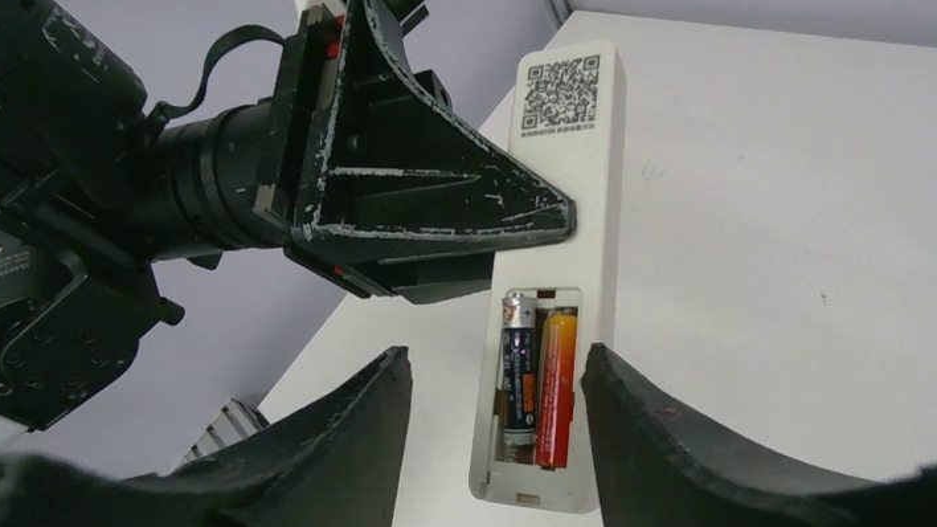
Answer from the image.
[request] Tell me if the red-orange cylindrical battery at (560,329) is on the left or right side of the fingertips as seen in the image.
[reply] Right
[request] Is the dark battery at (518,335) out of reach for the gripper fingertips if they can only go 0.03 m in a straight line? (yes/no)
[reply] No
